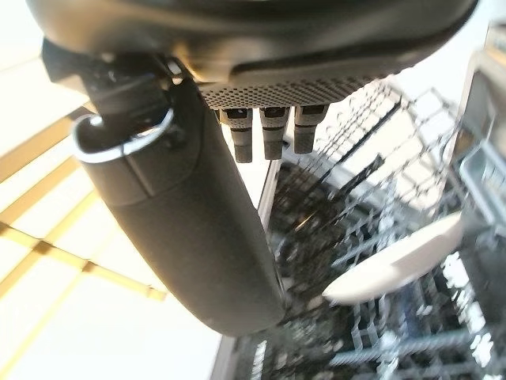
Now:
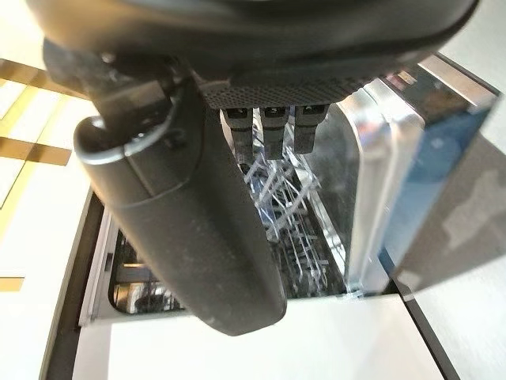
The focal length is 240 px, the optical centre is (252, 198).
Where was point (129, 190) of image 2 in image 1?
on the gripper
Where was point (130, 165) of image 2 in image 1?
on the gripper
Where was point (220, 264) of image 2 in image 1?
on the gripper
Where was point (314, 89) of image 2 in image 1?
on the gripper
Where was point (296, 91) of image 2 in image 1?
on the gripper
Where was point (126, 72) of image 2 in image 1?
on the gripper
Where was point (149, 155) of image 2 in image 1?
on the gripper
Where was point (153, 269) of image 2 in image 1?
on the gripper
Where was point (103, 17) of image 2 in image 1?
on the gripper
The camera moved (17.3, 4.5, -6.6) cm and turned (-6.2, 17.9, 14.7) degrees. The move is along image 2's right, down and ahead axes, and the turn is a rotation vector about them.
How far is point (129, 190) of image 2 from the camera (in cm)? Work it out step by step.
Match in image 1: it moves with the camera, so can't triangulate
Depth ~ 4.8 cm
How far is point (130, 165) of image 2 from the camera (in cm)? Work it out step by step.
Match in image 1: it moves with the camera, so can't triangulate
Depth ~ 4.5 cm
